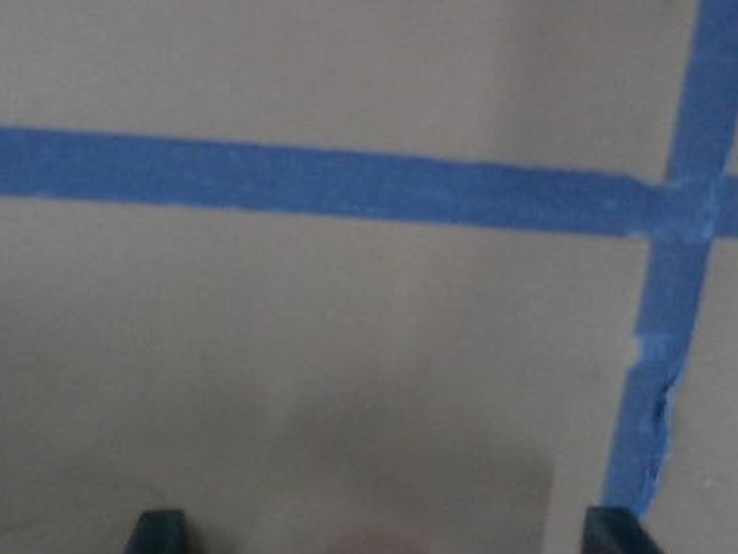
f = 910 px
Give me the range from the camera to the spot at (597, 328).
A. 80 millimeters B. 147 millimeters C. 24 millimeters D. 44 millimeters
B
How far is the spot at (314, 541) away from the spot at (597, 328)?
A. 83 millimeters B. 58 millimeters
B
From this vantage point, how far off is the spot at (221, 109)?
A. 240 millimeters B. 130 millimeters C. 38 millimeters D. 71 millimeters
B
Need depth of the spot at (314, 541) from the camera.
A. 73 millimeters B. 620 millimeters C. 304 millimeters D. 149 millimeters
D
